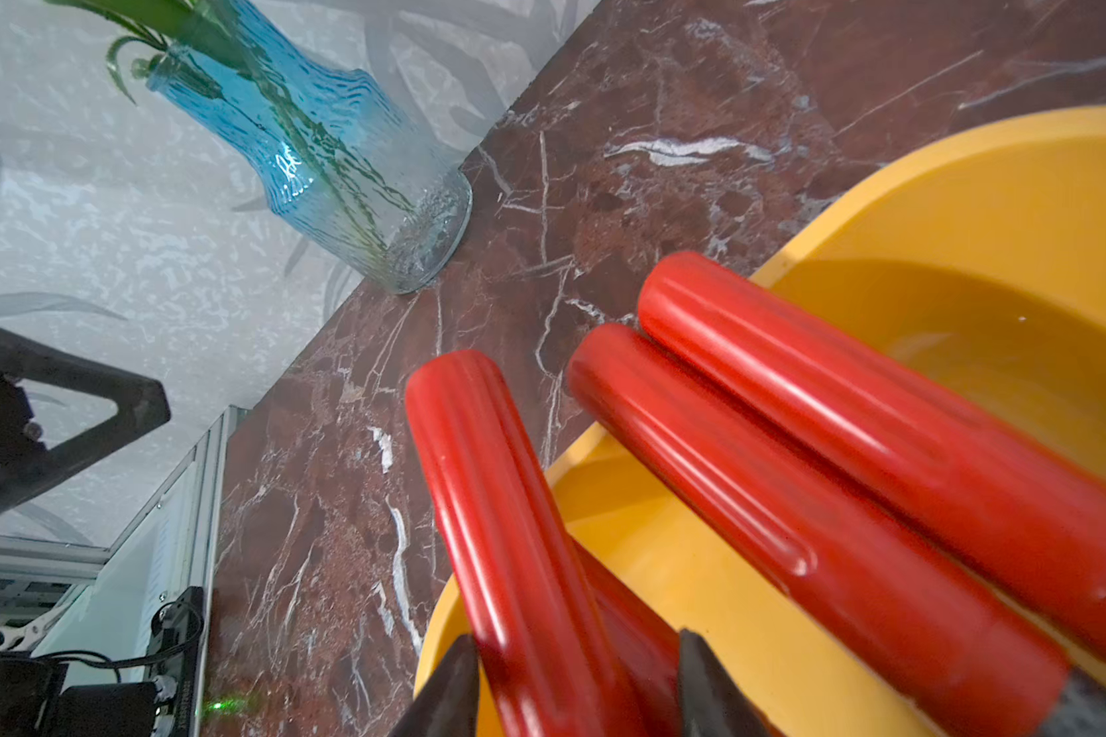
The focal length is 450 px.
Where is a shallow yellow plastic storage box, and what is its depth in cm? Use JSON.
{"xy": [1024, 259], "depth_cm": 12.3}
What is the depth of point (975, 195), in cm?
11.7
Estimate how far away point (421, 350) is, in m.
0.359
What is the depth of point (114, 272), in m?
0.425
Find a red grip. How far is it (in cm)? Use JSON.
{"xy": [1055, 535], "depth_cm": 7.4}
